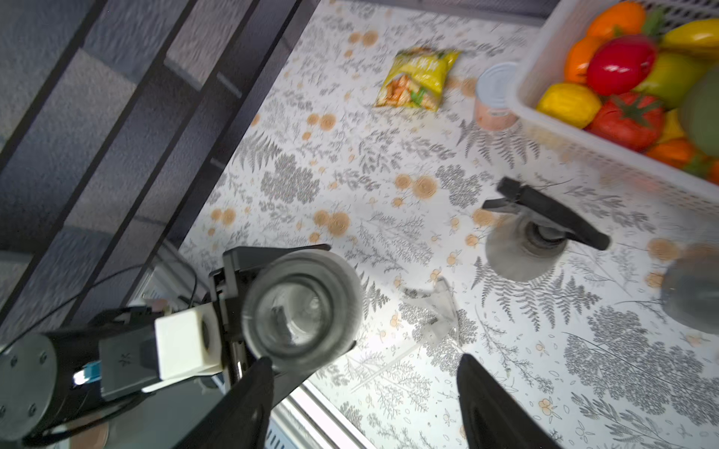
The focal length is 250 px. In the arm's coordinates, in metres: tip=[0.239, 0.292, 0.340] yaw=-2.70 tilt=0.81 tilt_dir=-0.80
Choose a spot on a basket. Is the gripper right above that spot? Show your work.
Basket: at (607, 156)
Going straight down, the gripper lands at: (431, 322)
Offset right in the picture ≈ 0.210 m
Offset up in the picture ≈ 0.174 m
Picture right, in the arm's axes = (cos(yaw), sin(yaw)) = (cos(-2.70), sin(-2.70)) = (-0.904, -0.427)
Picture up, in the arm's axes = (-sin(yaw), cos(yaw)) = (0.427, -0.904)
Move = offset right × picture right + offset up × picture up = 0.210 × (-0.904, -0.427) + 0.174 × (0.427, -0.904) = (-0.116, -0.247) m
Target = tip + move = (0.239, 0.292) + (-0.116, -0.247) = (0.123, 0.045) m
Length of the move = √((-0.116)² + (-0.247)²) = 0.273 m
Lined up (within 0.02 m)? 0.273 ≥ 0.02, so no
